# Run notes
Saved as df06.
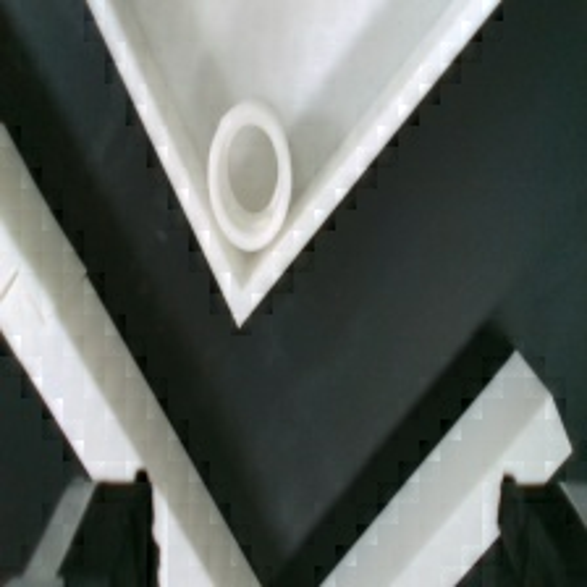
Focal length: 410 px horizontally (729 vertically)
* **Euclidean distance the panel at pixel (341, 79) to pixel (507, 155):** 80mm
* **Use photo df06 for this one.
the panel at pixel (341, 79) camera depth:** 183mm
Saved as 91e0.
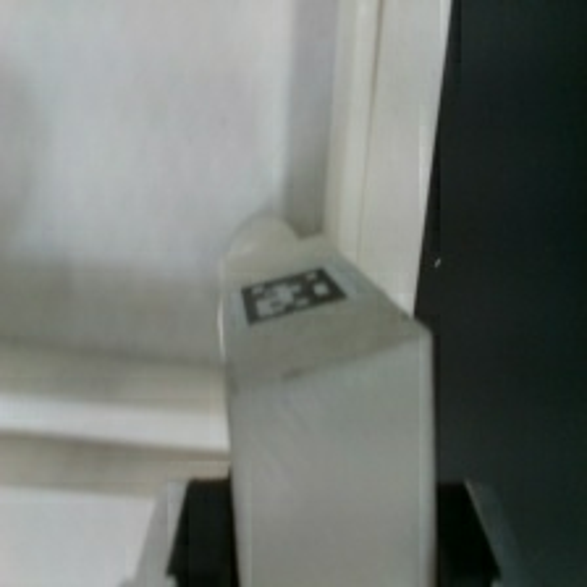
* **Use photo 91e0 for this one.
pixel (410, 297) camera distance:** 134mm
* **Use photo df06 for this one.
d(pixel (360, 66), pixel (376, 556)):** 133mm
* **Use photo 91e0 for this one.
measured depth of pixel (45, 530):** 125mm
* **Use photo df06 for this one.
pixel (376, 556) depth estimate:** 207mm
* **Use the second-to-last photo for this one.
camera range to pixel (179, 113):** 181mm
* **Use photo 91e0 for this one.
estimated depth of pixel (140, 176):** 142mm
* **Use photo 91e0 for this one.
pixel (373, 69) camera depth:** 124mm
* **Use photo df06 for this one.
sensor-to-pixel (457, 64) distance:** 184mm
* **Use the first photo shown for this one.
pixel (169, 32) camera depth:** 176mm
